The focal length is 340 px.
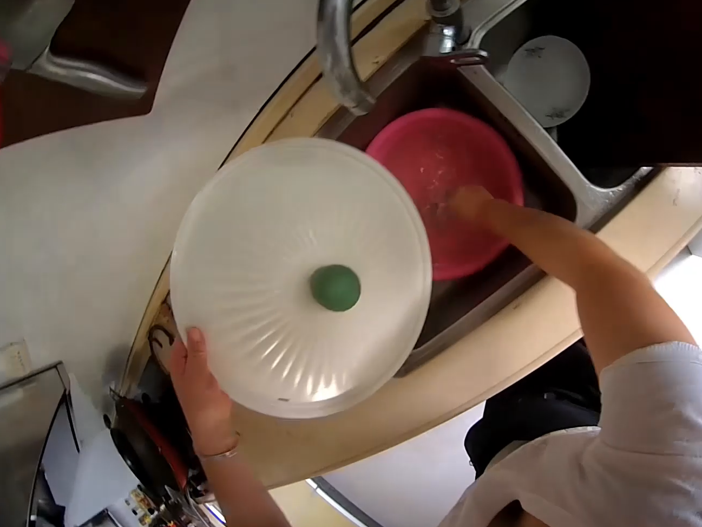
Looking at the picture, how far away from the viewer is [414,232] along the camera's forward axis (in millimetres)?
435

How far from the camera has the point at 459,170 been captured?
0.54 meters

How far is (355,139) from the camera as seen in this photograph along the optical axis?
517 millimetres

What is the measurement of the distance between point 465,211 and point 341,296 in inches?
10.84

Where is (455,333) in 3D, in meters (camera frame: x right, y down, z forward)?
(0.146, 0.102, 0.455)

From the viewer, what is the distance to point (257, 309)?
0.33m

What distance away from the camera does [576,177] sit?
1.156ft

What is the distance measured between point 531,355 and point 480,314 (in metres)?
0.10

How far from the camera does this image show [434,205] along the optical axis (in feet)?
1.71

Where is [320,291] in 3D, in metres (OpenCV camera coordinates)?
(-0.031, 0.028, 0.333)

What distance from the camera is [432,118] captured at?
1.691ft

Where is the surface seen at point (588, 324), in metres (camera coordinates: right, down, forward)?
(0.194, 0.056, 0.223)

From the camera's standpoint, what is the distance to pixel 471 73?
38.1cm

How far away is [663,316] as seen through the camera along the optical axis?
0.536 ft
